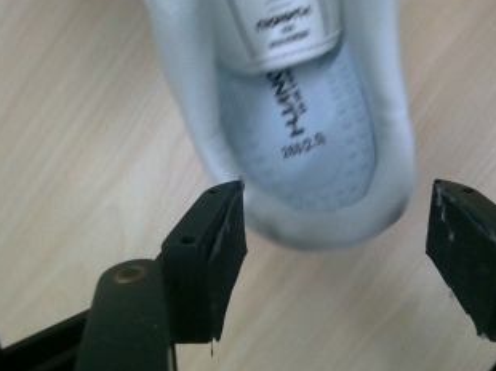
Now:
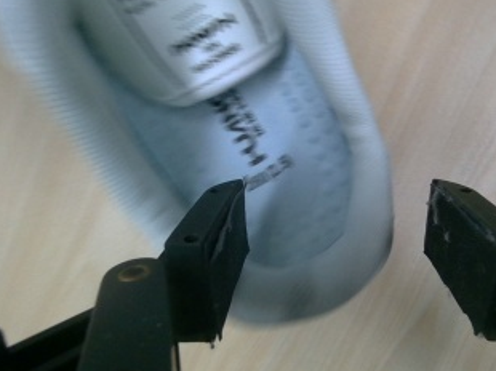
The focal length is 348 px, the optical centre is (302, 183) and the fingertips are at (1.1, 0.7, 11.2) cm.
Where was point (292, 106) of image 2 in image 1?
[334, 94]
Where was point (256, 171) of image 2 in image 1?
[294, 142]
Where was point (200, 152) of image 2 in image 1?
[251, 116]
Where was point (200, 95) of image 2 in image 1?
[265, 68]
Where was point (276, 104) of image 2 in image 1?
[322, 89]
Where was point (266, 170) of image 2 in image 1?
[302, 142]
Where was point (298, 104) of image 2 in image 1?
[339, 93]
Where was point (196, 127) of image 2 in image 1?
[251, 94]
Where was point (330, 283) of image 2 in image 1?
[339, 245]
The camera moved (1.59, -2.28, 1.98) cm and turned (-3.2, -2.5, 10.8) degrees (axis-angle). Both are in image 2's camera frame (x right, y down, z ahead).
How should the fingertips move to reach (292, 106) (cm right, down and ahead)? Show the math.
Match in image 1: (334, 94)
Lens distortion: small
With the camera's turn undone = (334, 94) rotated by (3.2, 2.5, -10.8) degrees = (330, 67)
Shift in y = 67 - 106 = -39 px
Pixels from centre = 67 - 183 = -116 px
Depth = (focal length × move down - pixels from centre × move ahead) / shift = (348 × (-2.28) - (-116) × 1.98) / (-39) = (-793.44 - (-229.68)) / (-39) = -563.76 / (-39) = 14.5 cm
Right of the camera = (x - centre x) × depth / focal length = (292 - 302) × 14.5 / 348 = -0.4 cm
Down from the camera = (y - centre y) × depth / focal length = (106 - 183) × 14.5 / 348 = -3.2 cm
From the fingertips = (right, down, depth) - fingertips = (-0.4, -3.2, 14.5) - (1.1, 0.7, 11.2) = (-1.5, -3.9, 3.3) cm
Between the fingers? no
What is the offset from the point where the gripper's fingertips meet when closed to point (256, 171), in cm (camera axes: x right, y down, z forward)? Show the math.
Match in image 1: (294, 142)
Lens distortion: small
With the camera's turn undone = (294, 142) rotated by (3.2, 2.5, -10.8) degrees = (300, 123)
Shift in y = 123 - 171 = -48 px
Pixels from centre = 123 - 183 = -60 px
Depth = (focal length × move down - pixels from centre × move ahead) / shift = (348 × (-2.28) - (-60) × 1.98) / (-48) = (-793.44 - (-118.8)) / (-48) = -674.64 / (-48) = 14.1 cm
Right of the camera = (x - centre x) × depth / focal length = (256 - 302) × 14.1 / 348 = -1.9 cm
Down from the camera = (y - centre y) × depth / focal length = (171 - 183) × 14.1 / 348 = -0.5 cm
From the fingertips = (right, down, depth) - fingertips = (-1.9, -0.5, 14.1) - (1.1, 0.7, 11.2) = (-3.0, -1.2, 2.9) cm
Between the fingers? no
